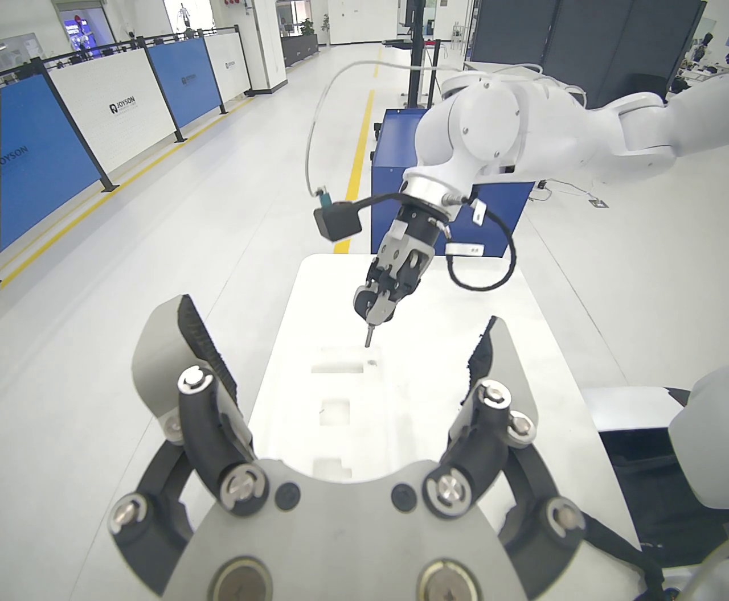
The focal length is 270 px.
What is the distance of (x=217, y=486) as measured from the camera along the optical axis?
6.2 centimetres

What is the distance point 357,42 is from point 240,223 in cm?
658.4

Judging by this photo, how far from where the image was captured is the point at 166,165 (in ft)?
10.02

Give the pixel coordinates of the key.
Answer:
(369, 334)

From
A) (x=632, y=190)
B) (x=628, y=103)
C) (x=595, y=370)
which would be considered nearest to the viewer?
(x=628, y=103)

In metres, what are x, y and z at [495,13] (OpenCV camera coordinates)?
(1.655, -3.300, 2.773)

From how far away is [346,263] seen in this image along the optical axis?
771 mm

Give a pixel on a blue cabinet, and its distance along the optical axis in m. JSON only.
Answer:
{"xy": [386, 179], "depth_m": 0.708}

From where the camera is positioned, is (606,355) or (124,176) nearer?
(606,355)

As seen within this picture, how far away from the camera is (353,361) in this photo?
51.9 cm

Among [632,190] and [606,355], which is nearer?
[606,355]

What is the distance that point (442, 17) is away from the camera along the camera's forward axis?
4337 millimetres

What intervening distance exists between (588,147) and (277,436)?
0.57 metres

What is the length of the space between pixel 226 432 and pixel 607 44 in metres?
5.06

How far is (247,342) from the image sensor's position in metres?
1.36

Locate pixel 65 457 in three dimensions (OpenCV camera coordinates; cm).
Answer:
(-117.0, 63.0, 101.7)

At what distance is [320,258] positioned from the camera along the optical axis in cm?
79.4

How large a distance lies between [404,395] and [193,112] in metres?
5.07

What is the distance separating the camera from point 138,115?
2.98 m
